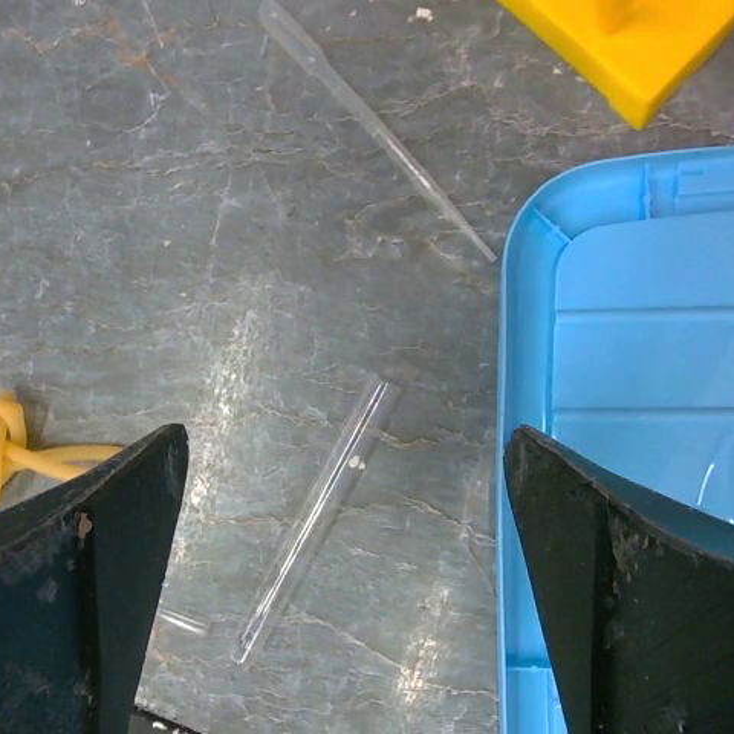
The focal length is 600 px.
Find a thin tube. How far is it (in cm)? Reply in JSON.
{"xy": [352, 450], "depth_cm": 27.3}
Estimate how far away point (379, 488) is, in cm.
27.2
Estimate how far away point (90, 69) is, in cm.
28.5
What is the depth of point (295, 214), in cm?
27.4
